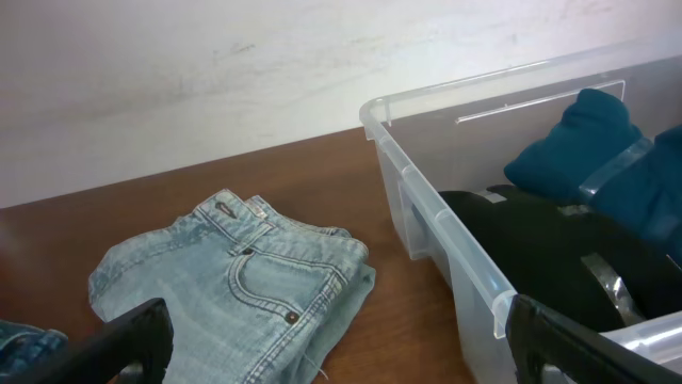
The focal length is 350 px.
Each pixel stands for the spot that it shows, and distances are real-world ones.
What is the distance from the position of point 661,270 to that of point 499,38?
0.508 m

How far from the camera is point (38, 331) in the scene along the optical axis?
292 mm

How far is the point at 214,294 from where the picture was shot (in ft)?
0.944

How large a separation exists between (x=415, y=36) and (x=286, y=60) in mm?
217

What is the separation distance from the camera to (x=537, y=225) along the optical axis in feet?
0.837

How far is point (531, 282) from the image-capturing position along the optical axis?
224mm

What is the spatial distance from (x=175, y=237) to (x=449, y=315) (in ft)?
0.877

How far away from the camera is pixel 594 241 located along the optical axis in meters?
0.232

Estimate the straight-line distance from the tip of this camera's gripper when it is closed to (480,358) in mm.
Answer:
170

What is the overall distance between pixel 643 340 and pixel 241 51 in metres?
0.571

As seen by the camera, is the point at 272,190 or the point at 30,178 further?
the point at 30,178

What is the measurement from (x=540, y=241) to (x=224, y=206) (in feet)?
0.978

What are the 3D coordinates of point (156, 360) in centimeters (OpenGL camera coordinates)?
(-4.8, -4.3, -8.8)

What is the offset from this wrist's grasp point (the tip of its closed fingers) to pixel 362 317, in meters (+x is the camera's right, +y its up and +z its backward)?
(0.018, -0.072, -0.200)

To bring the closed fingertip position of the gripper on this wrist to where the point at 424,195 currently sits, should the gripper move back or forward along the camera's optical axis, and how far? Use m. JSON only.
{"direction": "forward", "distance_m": 0.121}

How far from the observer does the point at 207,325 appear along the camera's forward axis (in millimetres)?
257

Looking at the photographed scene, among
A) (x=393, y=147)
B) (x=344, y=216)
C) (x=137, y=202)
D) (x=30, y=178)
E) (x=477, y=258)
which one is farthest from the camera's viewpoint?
(x=30, y=178)

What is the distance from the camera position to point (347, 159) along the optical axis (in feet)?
1.773

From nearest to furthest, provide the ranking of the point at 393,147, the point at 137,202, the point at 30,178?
1. the point at 393,147
2. the point at 137,202
3. the point at 30,178

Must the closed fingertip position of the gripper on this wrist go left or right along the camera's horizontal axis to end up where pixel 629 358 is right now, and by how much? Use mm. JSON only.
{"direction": "right", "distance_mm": 52}

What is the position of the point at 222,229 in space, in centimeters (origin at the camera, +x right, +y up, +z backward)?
(-12.4, -3.8, -35.5)

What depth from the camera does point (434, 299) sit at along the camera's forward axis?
0.298m

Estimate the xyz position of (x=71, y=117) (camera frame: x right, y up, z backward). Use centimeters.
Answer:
(-43.9, 12.2, -55.4)

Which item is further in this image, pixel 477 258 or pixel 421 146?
pixel 421 146

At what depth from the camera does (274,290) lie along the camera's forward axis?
27.9 cm

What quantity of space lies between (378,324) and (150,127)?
0.511 meters

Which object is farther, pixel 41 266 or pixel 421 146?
pixel 41 266
